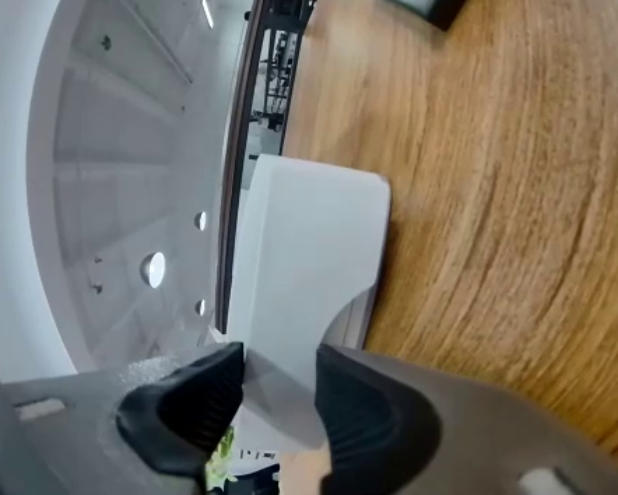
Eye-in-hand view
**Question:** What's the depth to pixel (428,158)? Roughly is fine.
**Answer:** 10 centimetres.

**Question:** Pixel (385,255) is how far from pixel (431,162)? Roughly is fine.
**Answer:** 6 centimetres.

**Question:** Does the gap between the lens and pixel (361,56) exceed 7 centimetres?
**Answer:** Yes.

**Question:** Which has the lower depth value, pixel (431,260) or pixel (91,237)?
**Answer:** Pixel (431,260).

